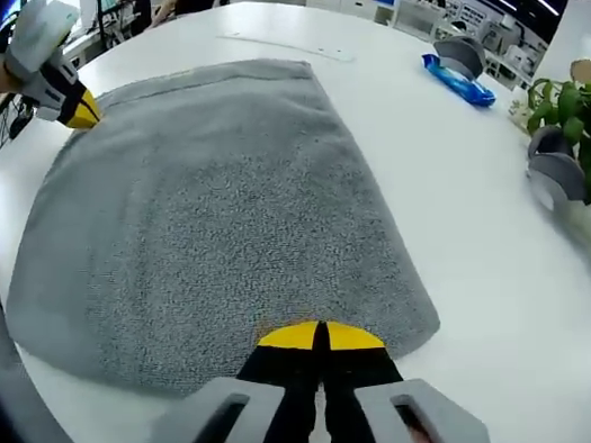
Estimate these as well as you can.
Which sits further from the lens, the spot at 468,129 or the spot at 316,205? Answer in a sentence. The spot at 468,129 lies farther out.
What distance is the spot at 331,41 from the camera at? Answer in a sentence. Its depth is about 0.38m.
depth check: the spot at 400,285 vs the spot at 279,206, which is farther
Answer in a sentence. I'd go with the spot at 279,206.
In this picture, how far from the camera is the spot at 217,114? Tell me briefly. 0.20m from the camera.
